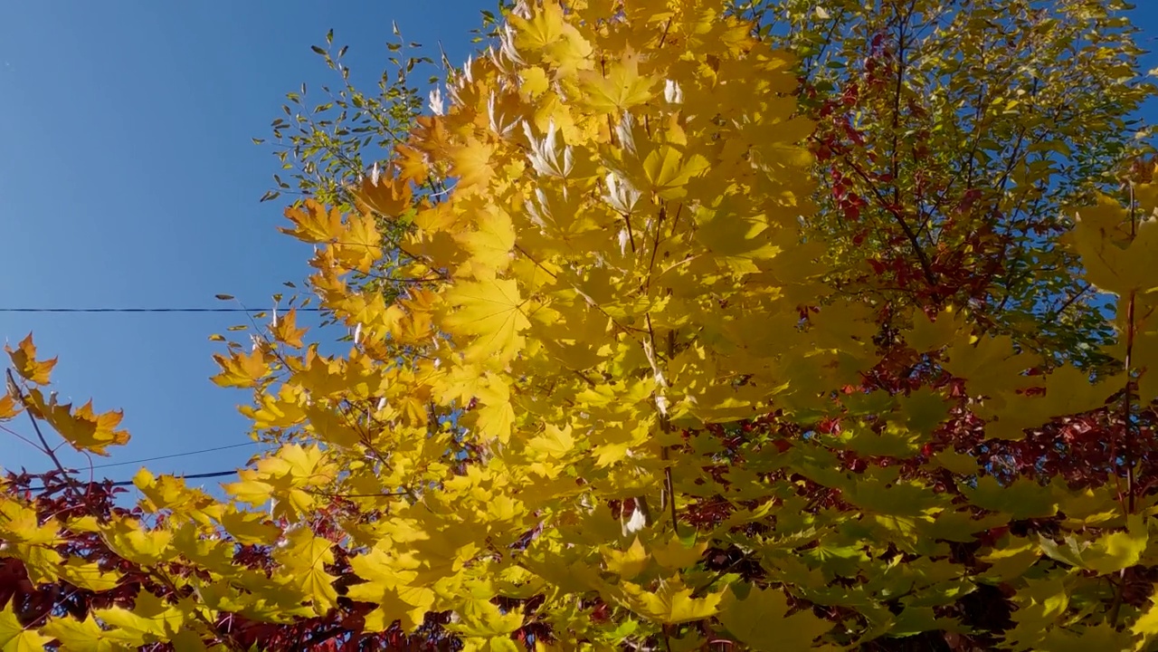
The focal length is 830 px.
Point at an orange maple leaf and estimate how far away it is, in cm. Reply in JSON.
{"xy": [81, 424], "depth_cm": 101.6}
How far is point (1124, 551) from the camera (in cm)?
70.8
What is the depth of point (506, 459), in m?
0.89
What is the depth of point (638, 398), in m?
0.79
